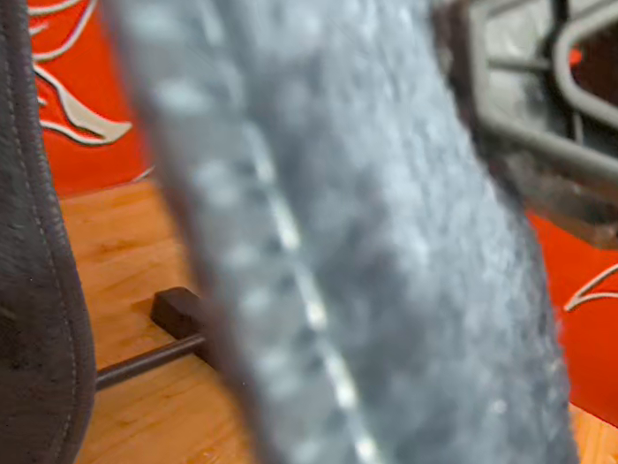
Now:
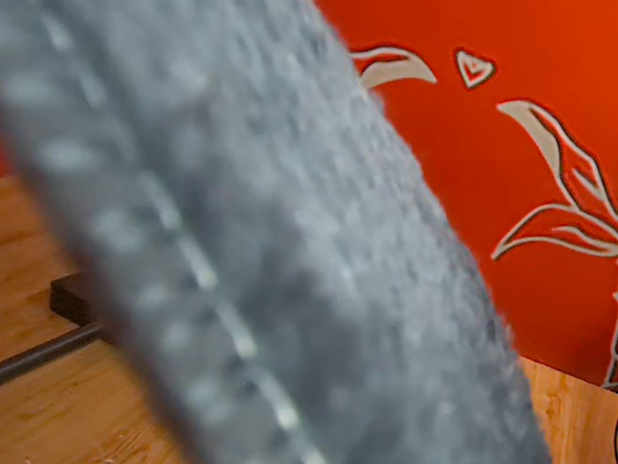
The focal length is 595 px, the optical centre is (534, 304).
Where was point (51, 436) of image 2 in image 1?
[142, 446]
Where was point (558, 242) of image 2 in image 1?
out of view
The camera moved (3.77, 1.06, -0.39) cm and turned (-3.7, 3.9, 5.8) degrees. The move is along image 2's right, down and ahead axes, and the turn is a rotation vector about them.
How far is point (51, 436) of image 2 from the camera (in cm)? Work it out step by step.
Match in image 1: (142, 446)
Lens distortion: small, but non-square pixels can throw off triangulation
Depth by eye ≈ 40.5 cm
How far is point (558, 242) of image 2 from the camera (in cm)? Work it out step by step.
Match in image 1: out of view, so can't triangulate
Depth by eye ≈ 70.1 cm
